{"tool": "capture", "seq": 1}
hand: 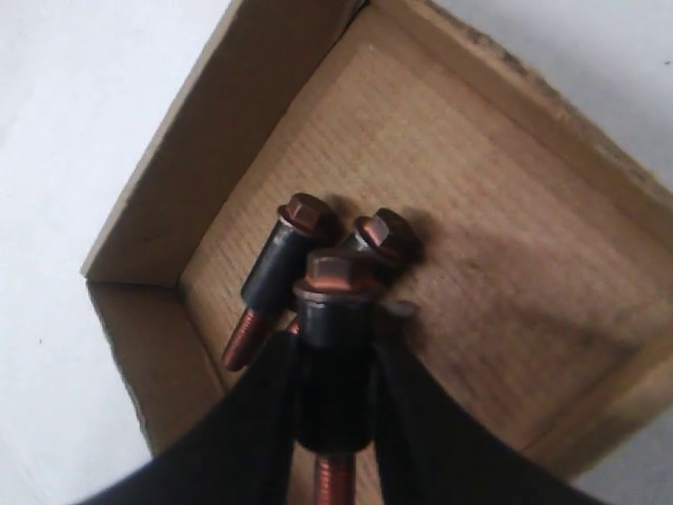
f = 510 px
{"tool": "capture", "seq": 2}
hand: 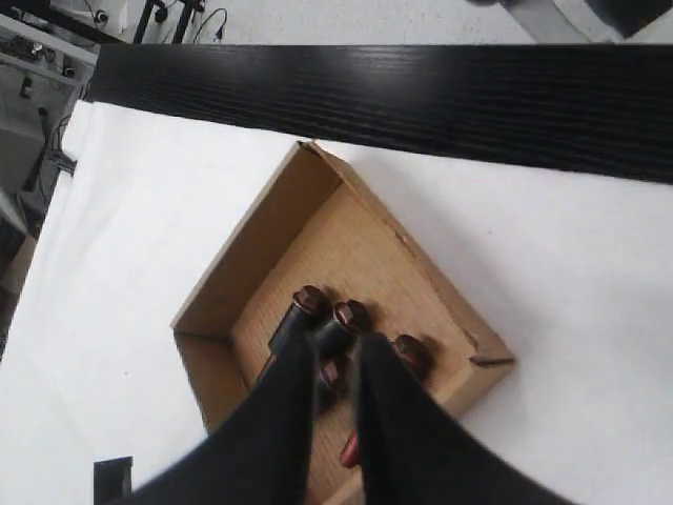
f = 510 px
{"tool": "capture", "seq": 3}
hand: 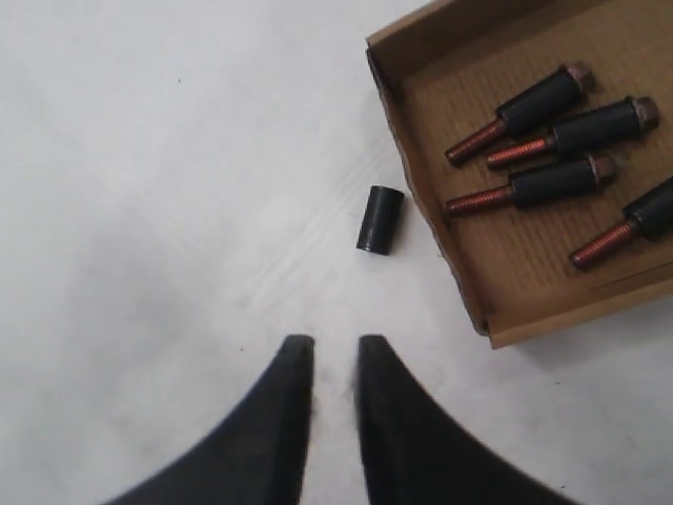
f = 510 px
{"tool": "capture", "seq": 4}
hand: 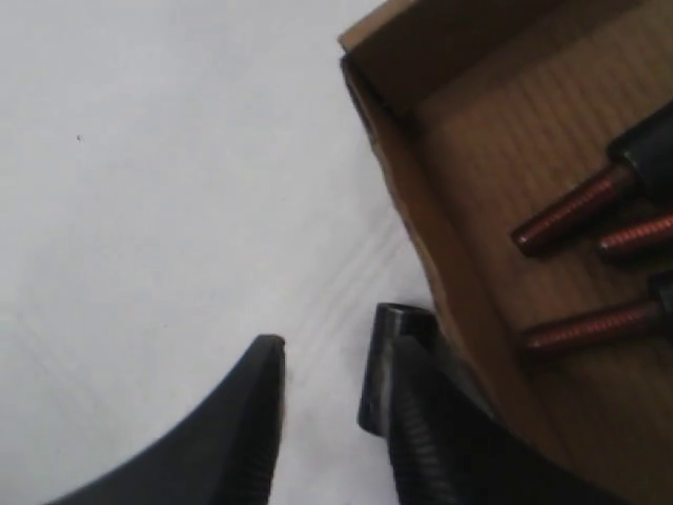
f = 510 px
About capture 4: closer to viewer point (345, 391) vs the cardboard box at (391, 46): The cardboard box at (391, 46)
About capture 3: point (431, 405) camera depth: 3.4 in
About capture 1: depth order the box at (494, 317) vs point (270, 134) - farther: Point (270, 134)
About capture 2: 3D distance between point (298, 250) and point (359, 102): 3.8 in
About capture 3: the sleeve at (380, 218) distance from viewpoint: 10.2 in
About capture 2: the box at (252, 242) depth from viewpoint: 12.1 in
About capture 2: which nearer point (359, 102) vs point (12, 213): Point (359, 102)
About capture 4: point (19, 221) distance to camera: 8.9 in
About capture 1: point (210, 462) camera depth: 2.7 in
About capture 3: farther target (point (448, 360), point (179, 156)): Point (179, 156)
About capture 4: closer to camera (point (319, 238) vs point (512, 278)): Point (512, 278)
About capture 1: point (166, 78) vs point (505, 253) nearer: Point (505, 253)
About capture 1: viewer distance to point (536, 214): 5.6 in
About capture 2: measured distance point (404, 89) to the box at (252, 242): 4.9 in
